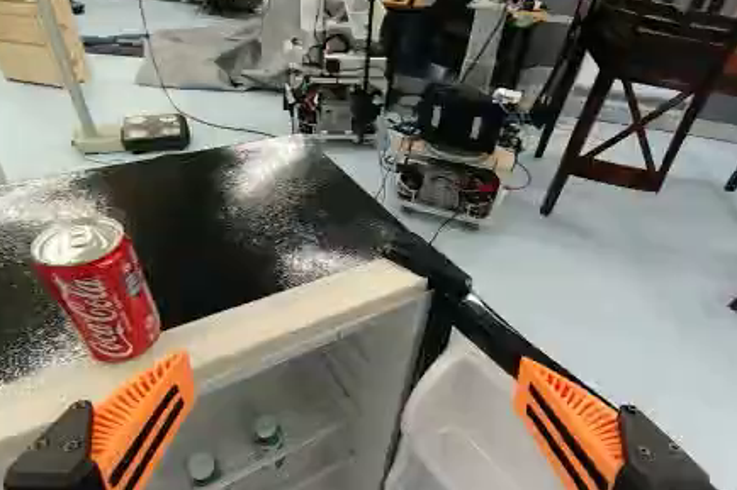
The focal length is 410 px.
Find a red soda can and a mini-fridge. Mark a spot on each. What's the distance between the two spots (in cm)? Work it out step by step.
Red soda can: pixel (95, 290), depth ≈ 27.2 cm
Mini-fridge: pixel (309, 217), depth ≈ 48.8 cm
Difference in the image plane ≈ 14.3 cm
Depth difference = 48.8 - 27.2 = 21.6 cm
Total distance = √(difference in the image plane² + depth difference²) = √(14.3² + 21.6²) = 25.9 cm
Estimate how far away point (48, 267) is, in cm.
25.6
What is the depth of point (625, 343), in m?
1.43
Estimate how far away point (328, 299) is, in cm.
38.5
